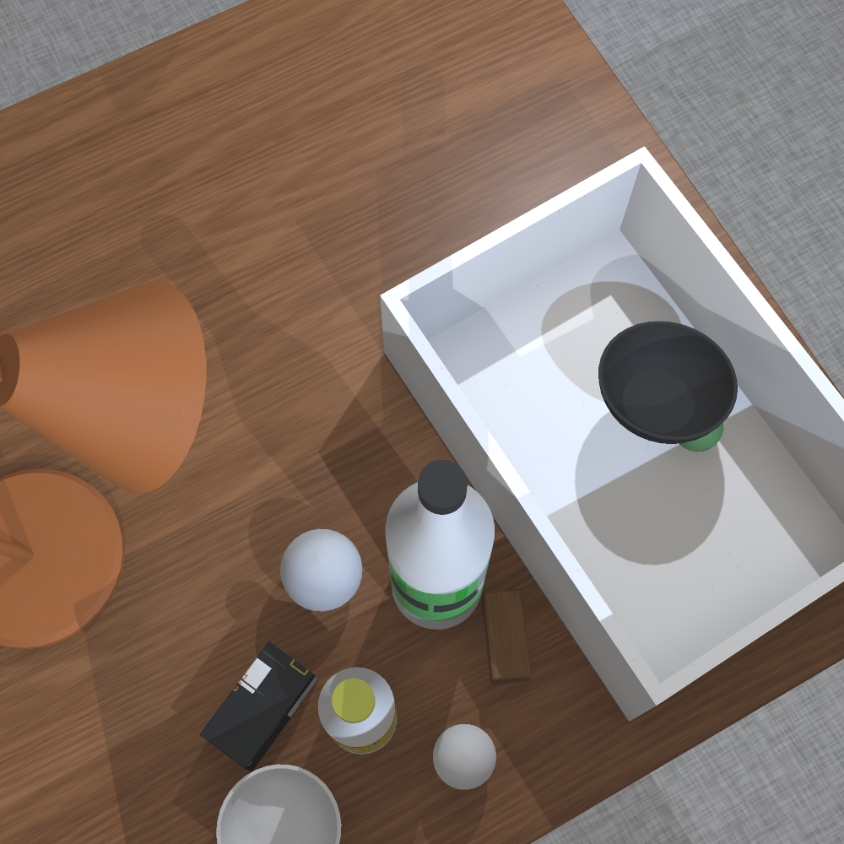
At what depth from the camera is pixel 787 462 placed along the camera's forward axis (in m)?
1.04

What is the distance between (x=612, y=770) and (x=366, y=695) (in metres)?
0.24

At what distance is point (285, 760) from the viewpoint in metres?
0.96

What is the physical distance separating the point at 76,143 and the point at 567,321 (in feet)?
1.63

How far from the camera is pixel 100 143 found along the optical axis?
115.0 cm

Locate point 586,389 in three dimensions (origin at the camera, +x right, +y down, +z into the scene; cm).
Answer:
(14.5, -2.9, 106.4)

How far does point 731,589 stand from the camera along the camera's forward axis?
1.00 m

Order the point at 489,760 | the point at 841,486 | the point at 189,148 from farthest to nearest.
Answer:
the point at 189,148 → the point at 841,486 → the point at 489,760

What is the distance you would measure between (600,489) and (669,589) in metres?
0.10

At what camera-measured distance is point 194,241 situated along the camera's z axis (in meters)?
1.11

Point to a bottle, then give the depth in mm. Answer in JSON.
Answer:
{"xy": [439, 547], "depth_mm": 790}

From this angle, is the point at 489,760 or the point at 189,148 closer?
the point at 489,760

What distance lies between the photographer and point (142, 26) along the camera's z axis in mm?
2312

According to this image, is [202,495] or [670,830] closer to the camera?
[202,495]

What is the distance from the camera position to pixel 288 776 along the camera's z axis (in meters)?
0.94

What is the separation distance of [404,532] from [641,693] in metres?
0.23

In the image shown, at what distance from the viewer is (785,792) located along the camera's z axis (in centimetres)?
184.8

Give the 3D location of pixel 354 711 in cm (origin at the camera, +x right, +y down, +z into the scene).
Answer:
(-4.7, 20.4, 84.5)
